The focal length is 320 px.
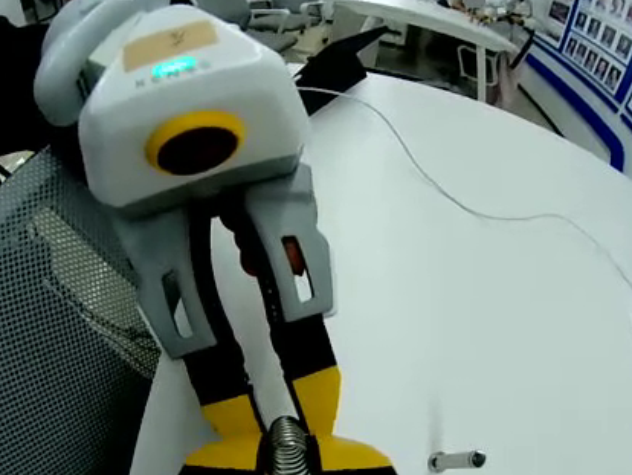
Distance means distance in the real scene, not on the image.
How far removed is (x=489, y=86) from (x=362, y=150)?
7.303 ft

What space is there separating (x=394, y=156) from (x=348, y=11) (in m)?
2.394

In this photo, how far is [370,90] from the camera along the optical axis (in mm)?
540

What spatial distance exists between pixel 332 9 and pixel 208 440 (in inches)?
119.61

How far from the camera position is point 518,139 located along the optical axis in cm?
51.1

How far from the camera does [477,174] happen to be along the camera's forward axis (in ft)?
1.331

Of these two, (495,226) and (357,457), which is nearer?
(357,457)

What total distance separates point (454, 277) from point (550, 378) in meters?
0.145

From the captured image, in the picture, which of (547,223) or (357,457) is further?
(547,223)

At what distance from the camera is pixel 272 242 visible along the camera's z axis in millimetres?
124

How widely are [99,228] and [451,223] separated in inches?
13.22

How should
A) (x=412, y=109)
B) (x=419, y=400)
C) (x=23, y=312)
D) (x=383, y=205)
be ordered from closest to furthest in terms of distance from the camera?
(x=23, y=312) → (x=419, y=400) → (x=383, y=205) → (x=412, y=109)

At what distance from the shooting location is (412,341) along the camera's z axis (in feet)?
0.805

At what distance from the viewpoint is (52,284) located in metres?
0.166

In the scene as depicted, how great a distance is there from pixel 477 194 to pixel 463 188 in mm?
20

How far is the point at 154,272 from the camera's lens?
0.380ft

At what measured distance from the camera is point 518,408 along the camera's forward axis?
21.0cm

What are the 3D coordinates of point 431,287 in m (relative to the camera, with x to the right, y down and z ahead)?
(0.106, 0.043, 0.280)

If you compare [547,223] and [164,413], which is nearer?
[164,413]

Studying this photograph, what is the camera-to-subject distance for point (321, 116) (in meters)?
0.455

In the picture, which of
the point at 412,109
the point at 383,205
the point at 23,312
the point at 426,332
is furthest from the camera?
the point at 412,109

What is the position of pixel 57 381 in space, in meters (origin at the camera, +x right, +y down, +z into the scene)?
(-0.184, 0.095, 0.157)

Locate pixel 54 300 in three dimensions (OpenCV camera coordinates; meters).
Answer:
(-0.180, 0.036, 0.165)
